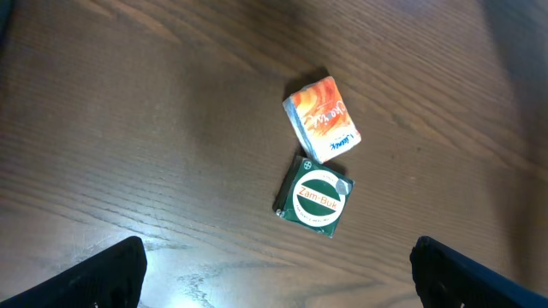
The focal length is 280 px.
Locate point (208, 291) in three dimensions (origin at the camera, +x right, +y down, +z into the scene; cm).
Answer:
(-6.5, 13.1, 26.5)

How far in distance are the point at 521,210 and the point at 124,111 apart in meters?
0.52

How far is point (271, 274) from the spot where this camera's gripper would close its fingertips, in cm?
20.8

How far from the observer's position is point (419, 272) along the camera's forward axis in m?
0.09

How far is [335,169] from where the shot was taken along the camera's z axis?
304mm

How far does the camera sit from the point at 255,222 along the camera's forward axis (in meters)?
0.28

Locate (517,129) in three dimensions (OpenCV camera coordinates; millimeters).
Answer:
(339, -35, 386)

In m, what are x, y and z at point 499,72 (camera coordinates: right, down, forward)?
(0.305, -0.112, 0.375)

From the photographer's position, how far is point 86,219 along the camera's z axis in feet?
0.77

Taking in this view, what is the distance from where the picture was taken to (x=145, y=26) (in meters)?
0.25

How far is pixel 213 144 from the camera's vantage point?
0.872ft

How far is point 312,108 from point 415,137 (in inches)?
6.11

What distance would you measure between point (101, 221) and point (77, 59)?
0.14 m

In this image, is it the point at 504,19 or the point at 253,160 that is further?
the point at 504,19

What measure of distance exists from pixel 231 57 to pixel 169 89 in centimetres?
6.6

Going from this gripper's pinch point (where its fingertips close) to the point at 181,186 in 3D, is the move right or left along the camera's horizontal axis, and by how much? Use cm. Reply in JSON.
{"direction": "left", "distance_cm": 8.7}

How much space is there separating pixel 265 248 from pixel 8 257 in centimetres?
21.2

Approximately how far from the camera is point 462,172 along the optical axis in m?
0.36

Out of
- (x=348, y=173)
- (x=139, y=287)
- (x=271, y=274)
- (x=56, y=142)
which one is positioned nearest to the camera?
(x=139, y=287)

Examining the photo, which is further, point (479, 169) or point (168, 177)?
point (479, 169)

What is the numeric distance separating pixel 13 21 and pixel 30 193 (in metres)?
0.14

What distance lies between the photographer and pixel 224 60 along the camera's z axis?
0.27 meters

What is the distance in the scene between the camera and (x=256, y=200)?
278 millimetres

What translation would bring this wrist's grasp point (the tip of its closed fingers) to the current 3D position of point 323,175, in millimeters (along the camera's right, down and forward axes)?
(47, -13, 176)

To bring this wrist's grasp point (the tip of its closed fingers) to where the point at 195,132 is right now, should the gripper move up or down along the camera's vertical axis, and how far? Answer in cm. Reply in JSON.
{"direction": "up", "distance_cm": 5.5}

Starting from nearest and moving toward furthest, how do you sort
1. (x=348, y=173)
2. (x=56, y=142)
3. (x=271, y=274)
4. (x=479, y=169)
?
(x=56, y=142) < (x=271, y=274) < (x=348, y=173) < (x=479, y=169)

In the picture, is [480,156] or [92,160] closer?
[92,160]
